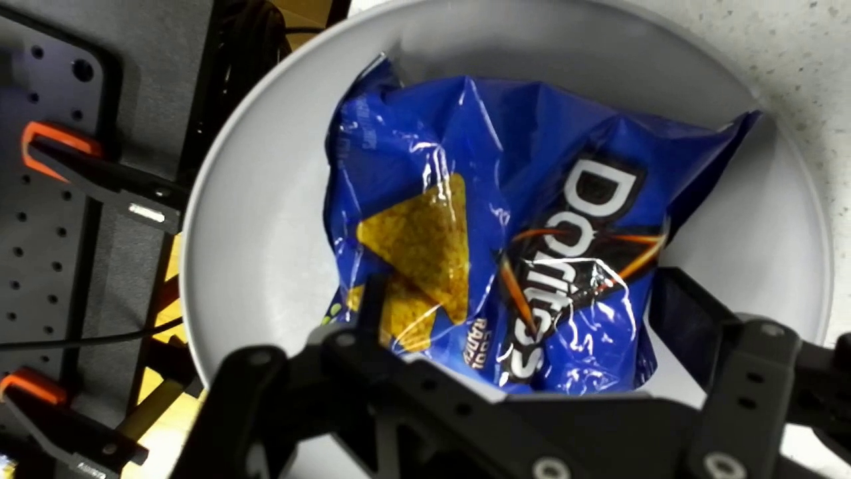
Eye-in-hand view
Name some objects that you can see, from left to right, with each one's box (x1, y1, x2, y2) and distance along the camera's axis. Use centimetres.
black orange clamp: [0, 368, 148, 479], 32.6 cm
black perforated metal plate: [0, 9, 120, 381], 30.5 cm
black orange clamp: [22, 122, 190, 234], 26.9 cm
gray round bowl: [180, 0, 832, 478], 21.8 cm
blue Doritos chip bag: [324, 61, 759, 394], 16.3 cm

